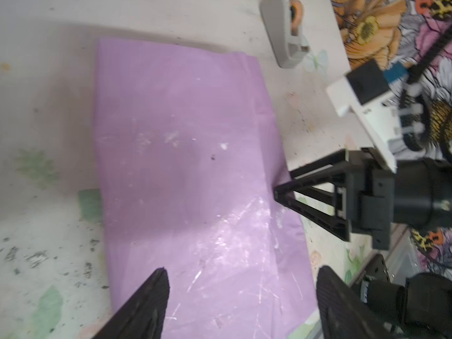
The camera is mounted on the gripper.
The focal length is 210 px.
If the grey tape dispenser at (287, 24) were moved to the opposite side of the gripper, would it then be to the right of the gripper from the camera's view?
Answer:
no
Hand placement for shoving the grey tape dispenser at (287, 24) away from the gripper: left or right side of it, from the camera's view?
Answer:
left
